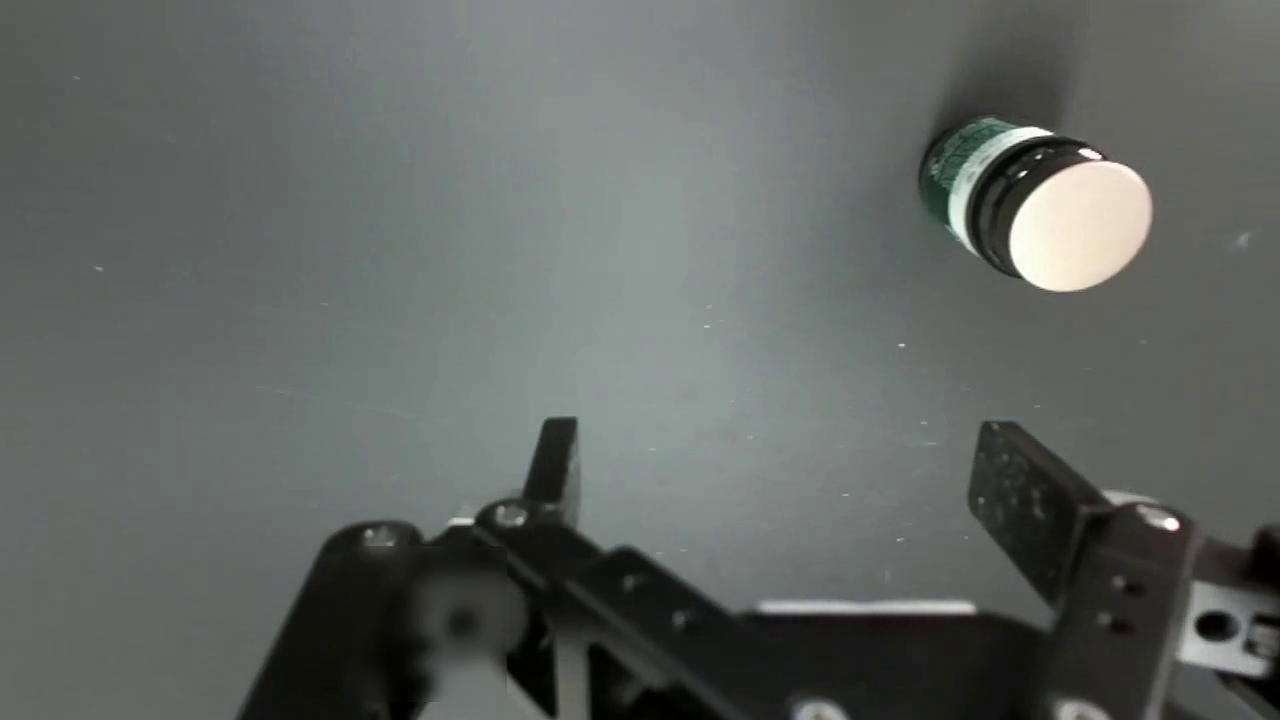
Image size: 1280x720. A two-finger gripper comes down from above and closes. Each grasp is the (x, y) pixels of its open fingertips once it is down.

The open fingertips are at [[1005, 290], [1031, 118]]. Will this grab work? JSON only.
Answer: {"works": true}

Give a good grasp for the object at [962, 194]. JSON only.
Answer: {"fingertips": [[982, 287], [1105, 126]]}

